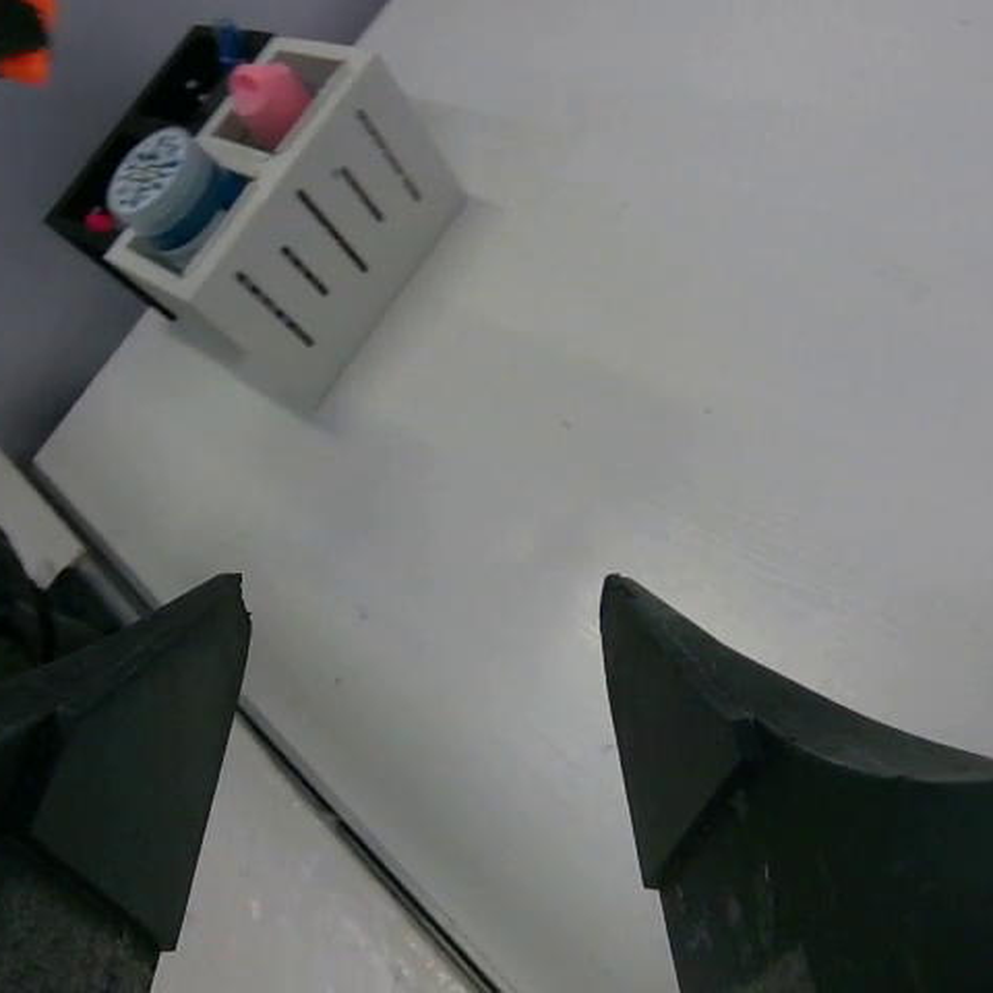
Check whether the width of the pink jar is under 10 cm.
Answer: Yes.
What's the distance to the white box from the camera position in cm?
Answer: 50.7
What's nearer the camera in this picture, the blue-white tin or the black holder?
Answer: blue-white tin
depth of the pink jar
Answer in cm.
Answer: 47.0
